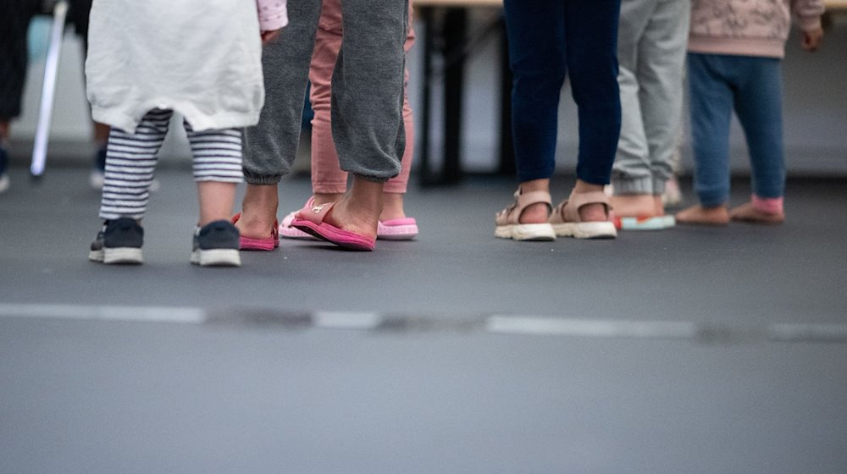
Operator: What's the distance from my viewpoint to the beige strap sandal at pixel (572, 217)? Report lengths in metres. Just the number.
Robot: 3.41
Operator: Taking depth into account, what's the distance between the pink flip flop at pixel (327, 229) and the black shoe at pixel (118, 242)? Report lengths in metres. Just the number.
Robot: 0.41
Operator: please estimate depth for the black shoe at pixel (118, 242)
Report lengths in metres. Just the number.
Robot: 2.80
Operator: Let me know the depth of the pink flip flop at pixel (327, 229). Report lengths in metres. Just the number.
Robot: 3.05
